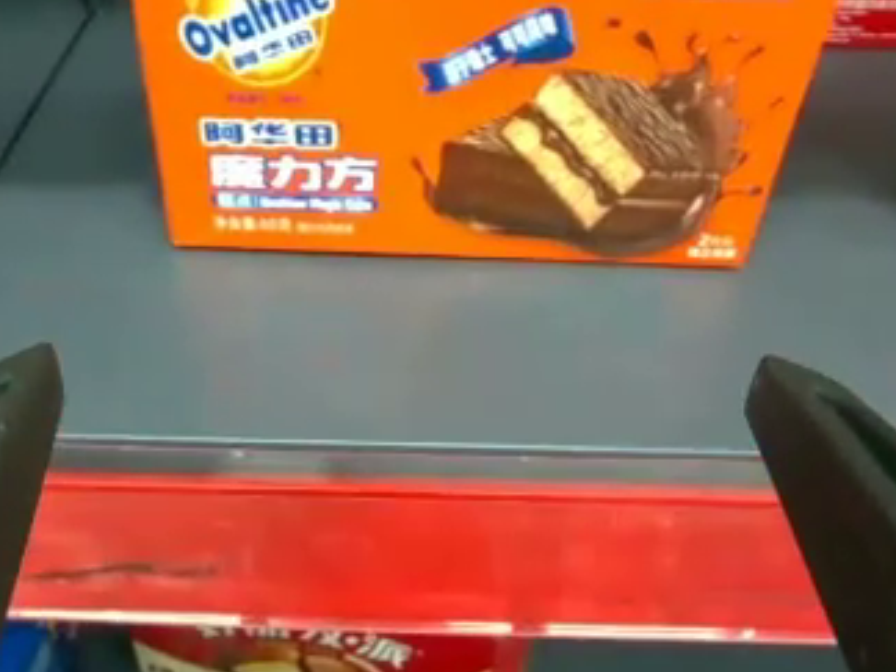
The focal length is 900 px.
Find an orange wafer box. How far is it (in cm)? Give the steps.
Pixel: (465, 84)
Edges: (147, 87), (806, 87)
Apparent size = 806 − 147 = 659 px
Real size ≈ 18.4 cm
Depth = focal length × real size / apparent size = 900 × 18.4 / 659 = 25.1 cm
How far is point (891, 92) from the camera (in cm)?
37.7
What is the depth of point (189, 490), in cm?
23.1
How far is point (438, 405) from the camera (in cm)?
24.3
